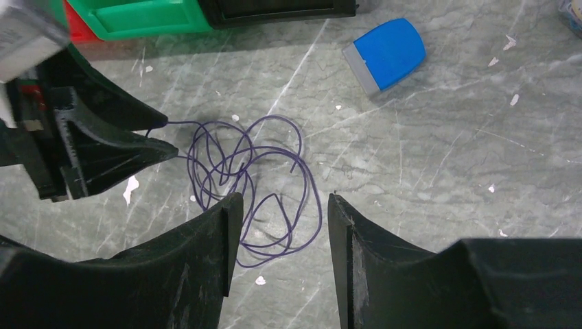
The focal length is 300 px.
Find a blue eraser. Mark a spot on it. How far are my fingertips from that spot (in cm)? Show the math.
Where the fingertips would meet: at (284, 200), depth: about 14.9 cm
Blue eraser: at (384, 55), depth: about 21.8 cm
Forward = object depth - fingertip depth = 21.8 - 14.9 = 6.9 cm
Right of the fingertips: about 7.1 cm
Down from the fingertips: about -9.8 cm
Straight-line distance = sqrt(forward^2 + right^2 + down^2) = sqrt(6.9^2 + 7.1^2 + (-9.8)^2) = 13.9 cm
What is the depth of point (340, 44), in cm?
24.8
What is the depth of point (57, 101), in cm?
16.5
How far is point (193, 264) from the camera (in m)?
0.08
